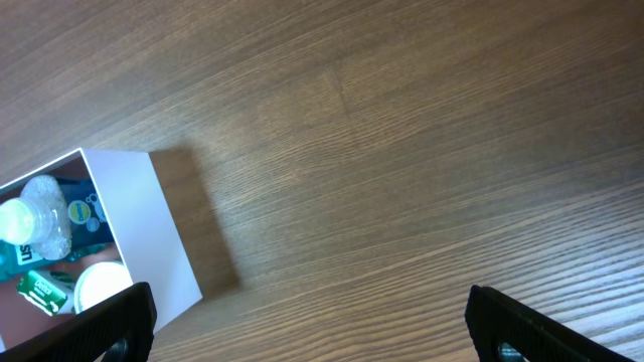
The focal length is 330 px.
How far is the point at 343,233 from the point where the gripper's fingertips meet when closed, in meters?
0.263

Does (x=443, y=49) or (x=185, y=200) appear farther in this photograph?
(x=185, y=200)

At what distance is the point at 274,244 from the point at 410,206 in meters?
0.155

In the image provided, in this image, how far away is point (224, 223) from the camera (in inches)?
14.97

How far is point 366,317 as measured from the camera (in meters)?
0.354

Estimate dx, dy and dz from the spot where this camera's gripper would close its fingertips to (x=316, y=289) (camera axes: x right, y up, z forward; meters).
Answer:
(-0.002, -0.086, 0.268)

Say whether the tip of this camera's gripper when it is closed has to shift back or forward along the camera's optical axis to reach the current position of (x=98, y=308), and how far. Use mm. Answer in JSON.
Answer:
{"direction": "back", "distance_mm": 22}

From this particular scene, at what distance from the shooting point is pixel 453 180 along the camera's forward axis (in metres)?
0.333

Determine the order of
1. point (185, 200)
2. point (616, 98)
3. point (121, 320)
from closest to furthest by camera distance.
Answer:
point (121, 320) → point (616, 98) → point (185, 200)

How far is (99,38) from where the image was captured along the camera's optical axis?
0.404 m

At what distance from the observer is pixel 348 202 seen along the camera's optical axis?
353 millimetres

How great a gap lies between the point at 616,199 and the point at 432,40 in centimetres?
23.3

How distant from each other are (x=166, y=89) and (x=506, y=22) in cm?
37.8

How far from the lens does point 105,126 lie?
406 millimetres

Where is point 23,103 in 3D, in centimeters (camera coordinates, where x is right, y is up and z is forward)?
(-39.1, 10.2, 42.8)

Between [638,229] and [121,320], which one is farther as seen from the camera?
[638,229]

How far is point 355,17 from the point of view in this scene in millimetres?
346

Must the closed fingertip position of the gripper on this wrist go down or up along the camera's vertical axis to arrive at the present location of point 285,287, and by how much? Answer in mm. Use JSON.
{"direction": "down", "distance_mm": 86}

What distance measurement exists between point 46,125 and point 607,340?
26.83 inches

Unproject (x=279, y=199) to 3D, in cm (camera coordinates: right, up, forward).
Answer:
(-4.4, -2.2, 36.7)

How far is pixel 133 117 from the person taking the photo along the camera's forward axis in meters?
0.398

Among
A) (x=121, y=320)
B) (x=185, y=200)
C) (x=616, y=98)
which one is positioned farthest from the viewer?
(x=185, y=200)

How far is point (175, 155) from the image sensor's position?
389 millimetres

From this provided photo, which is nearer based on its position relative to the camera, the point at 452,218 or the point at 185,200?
the point at 452,218

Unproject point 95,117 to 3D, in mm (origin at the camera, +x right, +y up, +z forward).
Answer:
(-282, 80, 408)

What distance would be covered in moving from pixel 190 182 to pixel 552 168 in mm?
387

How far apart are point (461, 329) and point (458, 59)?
0.277 metres
